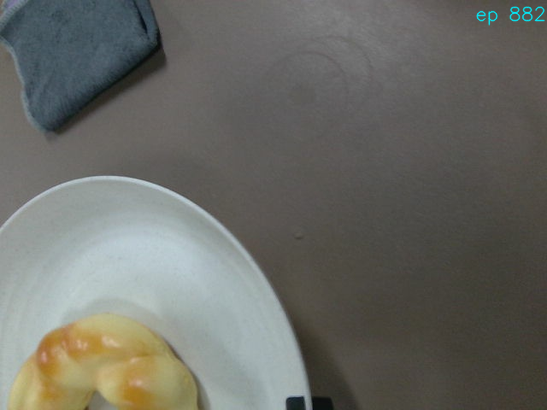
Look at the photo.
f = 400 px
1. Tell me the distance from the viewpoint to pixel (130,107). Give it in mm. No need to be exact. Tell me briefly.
Estimated at 297 mm.
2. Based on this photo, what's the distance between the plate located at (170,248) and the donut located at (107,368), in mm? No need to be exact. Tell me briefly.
Straight line: 68 mm.
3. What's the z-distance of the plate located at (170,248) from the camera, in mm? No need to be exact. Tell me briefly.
Roughly 220 mm from the viewpoint.
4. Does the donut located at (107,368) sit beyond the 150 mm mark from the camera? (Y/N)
Y.
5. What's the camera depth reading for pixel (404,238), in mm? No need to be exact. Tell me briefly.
The depth is 223 mm.
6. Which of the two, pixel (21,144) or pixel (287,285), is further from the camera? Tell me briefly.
Pixel (21,144) is further.
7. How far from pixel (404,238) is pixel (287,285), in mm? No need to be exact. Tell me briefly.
About 75 mm.
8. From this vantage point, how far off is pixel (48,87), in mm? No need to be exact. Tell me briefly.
That's 319 mm.
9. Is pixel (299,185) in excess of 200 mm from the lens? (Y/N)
Y.
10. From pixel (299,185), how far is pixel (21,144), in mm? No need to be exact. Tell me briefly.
I get 256 mm.
